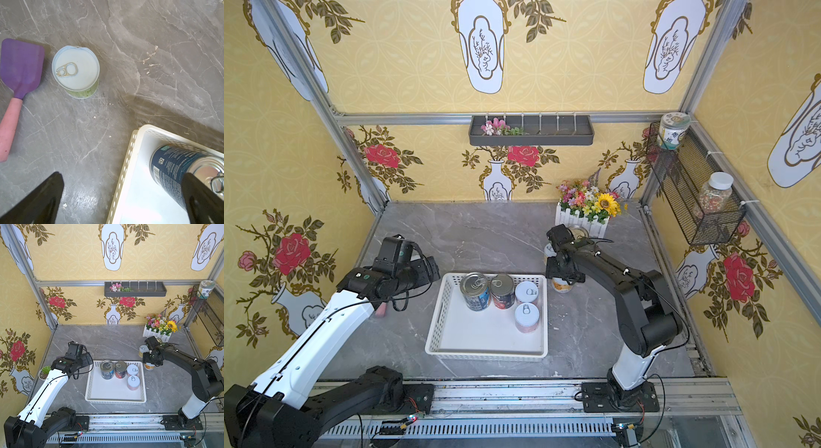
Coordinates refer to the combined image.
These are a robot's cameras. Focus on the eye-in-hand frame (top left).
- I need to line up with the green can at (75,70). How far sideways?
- The left/right displacement of the green can at (75,70) relative to the tool tip is 7.4 centimetres to the left.
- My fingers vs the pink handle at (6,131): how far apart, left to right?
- Centering the tool tip on the pink handle at (6,131) calls for a sideways translation of 19.0 centimetres to the left.
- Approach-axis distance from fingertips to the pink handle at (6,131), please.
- The gripper's remaining advance to be level with the pink handle at (6,131) is 10.9 centimetres.
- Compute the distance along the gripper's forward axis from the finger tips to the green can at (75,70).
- Counting only the direction the gripper points, the green can at (75,70) is ahead of the jaw tips by 15.2 centimetres.
